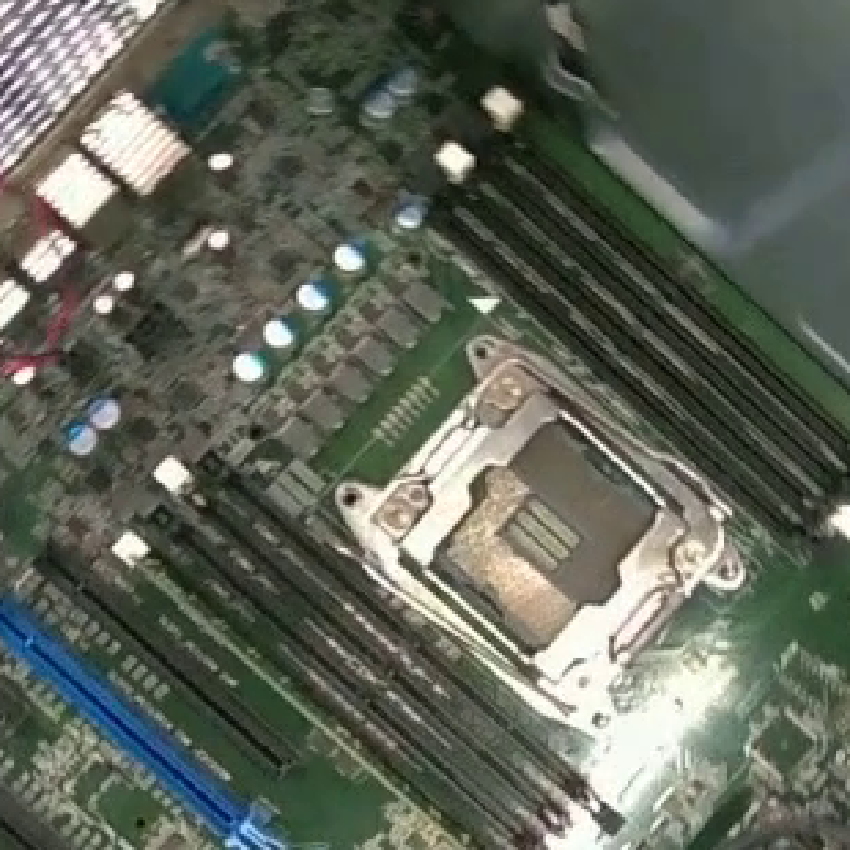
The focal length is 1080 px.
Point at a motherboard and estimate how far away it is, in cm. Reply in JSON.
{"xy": [382, 525], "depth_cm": 30.4}
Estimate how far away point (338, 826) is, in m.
0.306
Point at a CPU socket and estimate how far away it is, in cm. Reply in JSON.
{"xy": [536, 530], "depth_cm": 30.8}
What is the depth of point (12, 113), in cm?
25.1
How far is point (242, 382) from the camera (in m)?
0.301
